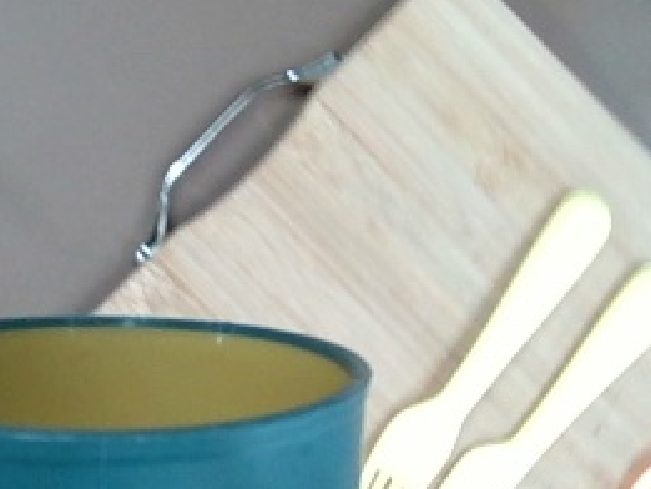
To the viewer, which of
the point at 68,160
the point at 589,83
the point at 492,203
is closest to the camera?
the point at 68,160

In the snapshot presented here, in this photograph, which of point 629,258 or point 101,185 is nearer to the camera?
point 101,185

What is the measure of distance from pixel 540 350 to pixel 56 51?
0.22 metres

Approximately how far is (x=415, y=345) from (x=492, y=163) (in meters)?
0.08

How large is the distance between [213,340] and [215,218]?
0.641 ft

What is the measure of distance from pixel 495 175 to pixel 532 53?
53mm

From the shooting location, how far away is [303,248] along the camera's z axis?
0.37 metres

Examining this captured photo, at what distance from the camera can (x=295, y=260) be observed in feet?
1.22

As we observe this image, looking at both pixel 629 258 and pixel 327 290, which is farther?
pixel 629 258

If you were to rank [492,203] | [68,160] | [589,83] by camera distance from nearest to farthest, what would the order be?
[68,160], [492,203], [589,83]

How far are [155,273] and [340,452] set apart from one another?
0.781 feet

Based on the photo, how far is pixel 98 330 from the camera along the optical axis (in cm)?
16.9

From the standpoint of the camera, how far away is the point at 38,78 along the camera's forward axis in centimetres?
36.9

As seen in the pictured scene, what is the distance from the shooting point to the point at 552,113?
40.9cm

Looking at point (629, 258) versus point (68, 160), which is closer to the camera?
point (68, 160)

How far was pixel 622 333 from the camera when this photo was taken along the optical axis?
39.8 cm

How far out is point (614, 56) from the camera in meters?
0.44

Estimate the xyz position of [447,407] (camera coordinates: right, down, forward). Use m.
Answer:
(0.045, 0.062, 0.373)

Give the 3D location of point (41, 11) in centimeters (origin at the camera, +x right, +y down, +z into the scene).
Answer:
(-11.1, -9.2, 37.2)

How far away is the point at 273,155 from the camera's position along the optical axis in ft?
1.23

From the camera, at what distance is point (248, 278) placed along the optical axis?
365mm

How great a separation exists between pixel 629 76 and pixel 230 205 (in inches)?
7.24

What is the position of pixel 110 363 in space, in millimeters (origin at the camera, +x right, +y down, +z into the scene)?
(-38, 21, 169)
